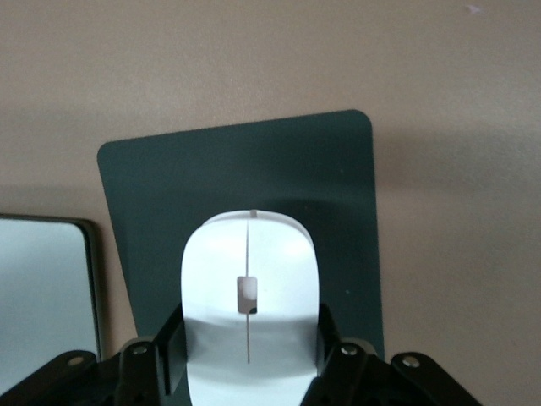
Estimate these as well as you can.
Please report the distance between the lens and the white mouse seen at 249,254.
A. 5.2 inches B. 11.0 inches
A
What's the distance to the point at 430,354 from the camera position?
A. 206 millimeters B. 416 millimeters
A
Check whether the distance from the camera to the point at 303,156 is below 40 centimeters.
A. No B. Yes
B
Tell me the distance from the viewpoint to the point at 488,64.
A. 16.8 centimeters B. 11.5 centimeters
A
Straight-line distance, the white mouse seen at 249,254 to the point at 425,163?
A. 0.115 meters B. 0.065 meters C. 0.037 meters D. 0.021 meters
A
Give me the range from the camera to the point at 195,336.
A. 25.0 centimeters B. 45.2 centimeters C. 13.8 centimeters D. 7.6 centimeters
C
